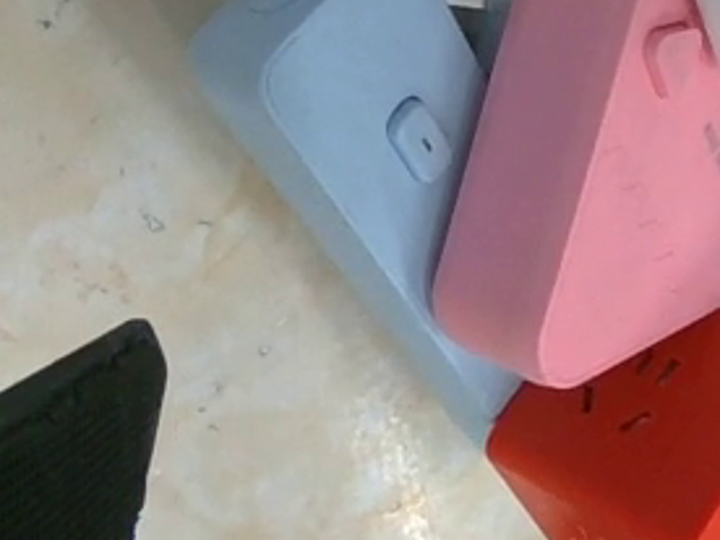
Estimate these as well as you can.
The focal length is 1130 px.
which farther point (136,217) vs the blue strip seen at (350,92)	point (136,217)
measured depth of point (562,499)	253 mm
camera-to-point (45,290) distance	251 mm
camera range to point (397,69)	217 mm
less depth (point (61,536) vs point (314,408))	point (61,536)
